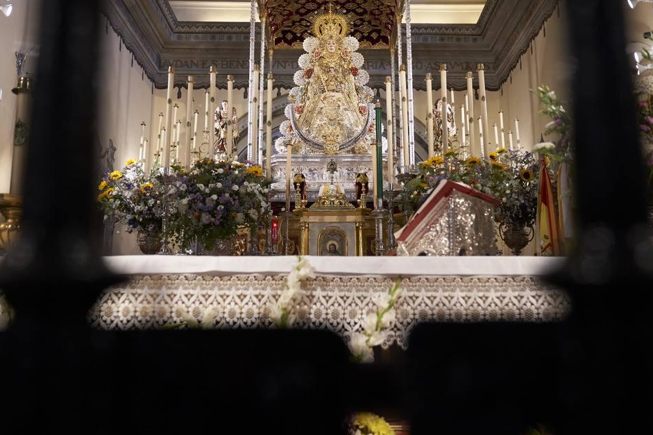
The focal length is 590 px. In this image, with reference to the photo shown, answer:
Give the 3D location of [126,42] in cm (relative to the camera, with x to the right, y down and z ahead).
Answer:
(-286, -251, 833)

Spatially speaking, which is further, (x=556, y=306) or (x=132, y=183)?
(x=132, y=183)

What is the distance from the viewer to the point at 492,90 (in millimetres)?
10100

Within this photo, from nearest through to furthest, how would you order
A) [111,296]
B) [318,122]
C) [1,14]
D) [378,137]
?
[111,296] → [378,137] → [1,14] → [318,122]

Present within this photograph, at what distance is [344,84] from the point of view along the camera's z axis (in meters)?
7.82

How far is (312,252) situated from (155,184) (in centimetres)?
98

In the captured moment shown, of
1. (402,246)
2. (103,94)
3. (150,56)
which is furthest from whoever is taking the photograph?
(150,56)

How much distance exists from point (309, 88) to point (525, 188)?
4959mm

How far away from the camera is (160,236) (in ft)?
11.1

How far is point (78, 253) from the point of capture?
41 cm

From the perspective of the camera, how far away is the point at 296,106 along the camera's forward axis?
25.6 ft

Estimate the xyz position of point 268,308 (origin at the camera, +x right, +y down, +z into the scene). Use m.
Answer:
(-0.18, 0.29, 1.89)

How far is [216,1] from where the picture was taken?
412 inches

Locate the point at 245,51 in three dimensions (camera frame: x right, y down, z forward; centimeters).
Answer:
(-138, -282, 987)

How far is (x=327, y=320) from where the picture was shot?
6.18 ft

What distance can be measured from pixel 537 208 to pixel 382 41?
585 centimetres

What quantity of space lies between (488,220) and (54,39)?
226 centimetres

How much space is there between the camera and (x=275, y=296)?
192 cm

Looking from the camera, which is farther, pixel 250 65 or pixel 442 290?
pixel 250 65

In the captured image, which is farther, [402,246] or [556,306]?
[402,246]

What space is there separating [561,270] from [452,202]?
6.80 feet

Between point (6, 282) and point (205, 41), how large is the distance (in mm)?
10102

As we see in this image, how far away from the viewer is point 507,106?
957 cm
